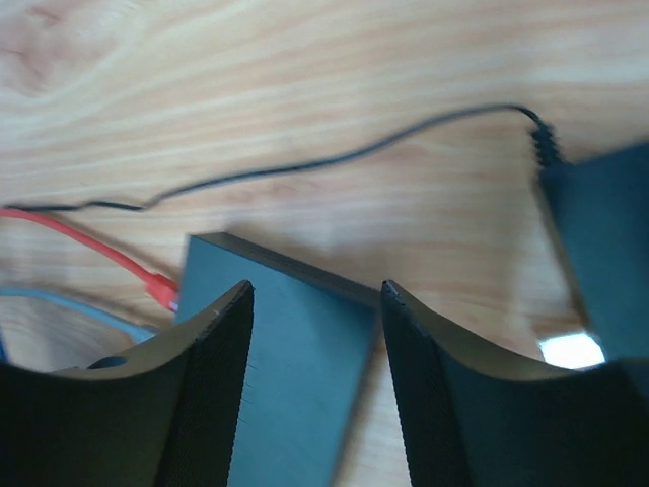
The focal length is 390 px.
How far is the surface at <509, 277> from me, looking through this camera? Give it in millimeters.
Approx. 152 mm.
Range to the switch at pixel <294, 356>? Give it in millimeters.
Approx. 167 mm.
distance from camera to the black lead at pixel <304, 167>? Give it in millimeters.
Approx. 186 mm.
Farther one, the surface at <390, 417> or the surface at <147, 188>?
The surface at <147, 188>.
Need the closer of the surface at <289, 236> and the surface at <442, 167> to the camera.
The surface at <442, 167>.
Please compare the surface at <264, 449> and the surface at <136, 151> and say which is nearer to the camera.
The surface at <264, 449>.
